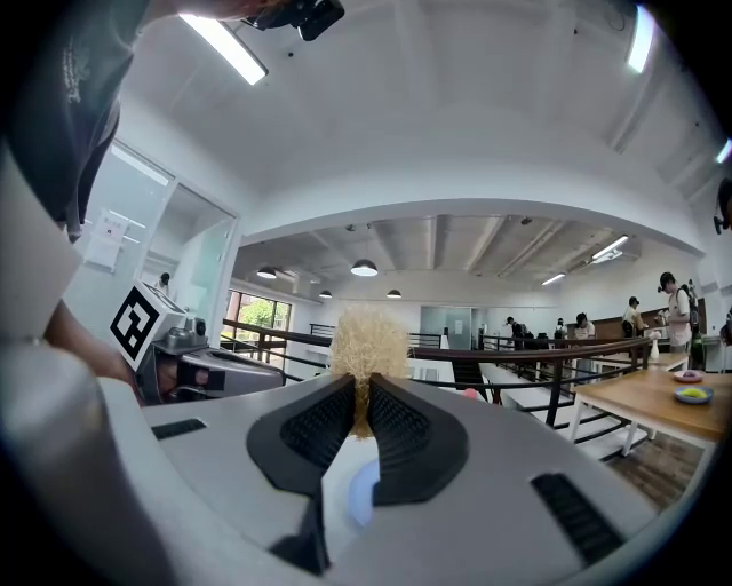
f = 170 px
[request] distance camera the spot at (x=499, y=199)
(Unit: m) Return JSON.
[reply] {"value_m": 1.1}
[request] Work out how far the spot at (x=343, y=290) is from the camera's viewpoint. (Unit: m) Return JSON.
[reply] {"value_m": 7.7}
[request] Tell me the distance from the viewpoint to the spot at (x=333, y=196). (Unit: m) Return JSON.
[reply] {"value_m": 1.7}
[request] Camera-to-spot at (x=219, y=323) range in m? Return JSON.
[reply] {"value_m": 1.8}
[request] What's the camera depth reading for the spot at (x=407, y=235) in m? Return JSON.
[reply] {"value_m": 4.7}
